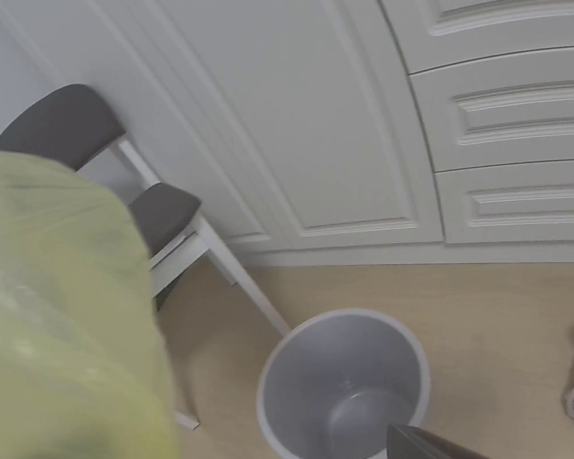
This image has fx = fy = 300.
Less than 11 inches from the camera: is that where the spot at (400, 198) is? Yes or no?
No.
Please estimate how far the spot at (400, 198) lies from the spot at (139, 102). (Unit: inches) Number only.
24.8
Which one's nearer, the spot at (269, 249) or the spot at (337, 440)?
spot at (337, 440)
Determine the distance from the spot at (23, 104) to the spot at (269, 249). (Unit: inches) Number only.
34.0
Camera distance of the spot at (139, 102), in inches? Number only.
25.6
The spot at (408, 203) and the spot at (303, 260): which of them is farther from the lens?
spot at (303, 260)
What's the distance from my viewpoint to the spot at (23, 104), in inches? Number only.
25.4
